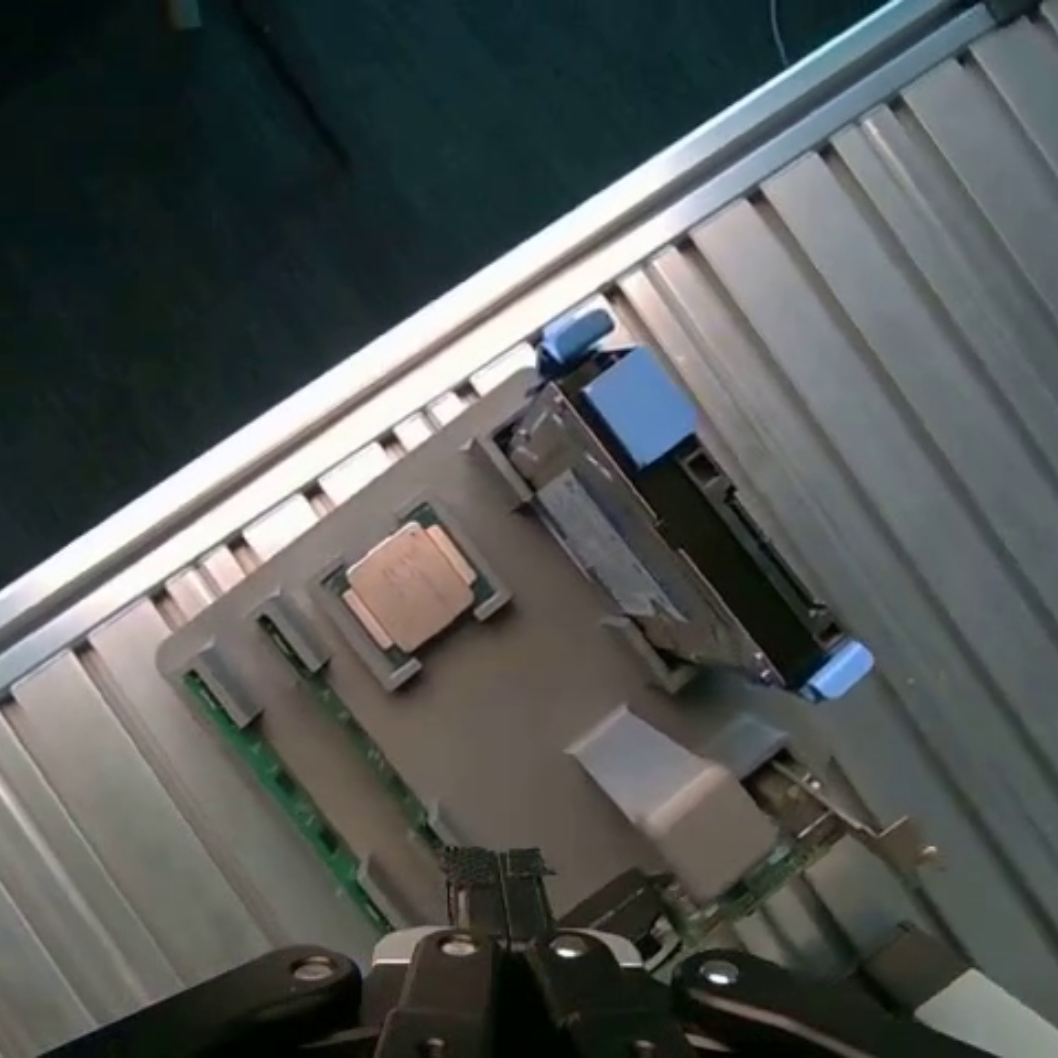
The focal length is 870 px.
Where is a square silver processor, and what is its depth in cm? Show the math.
Position in the image: (408, 589)
Opposite edges: (362, 623), (458, 551)
Apparent size = sqrt((458 - 362)^2 + (623 - 551)^2) = 120 px
True size ≈ 4.9 cm
Distance from the camera = focal length * true size / apparent size = 870 * 4.9 / 120 = 35.5 cm
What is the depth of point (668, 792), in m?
0.241
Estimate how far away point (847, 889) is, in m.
0.378
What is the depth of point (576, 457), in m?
0.250
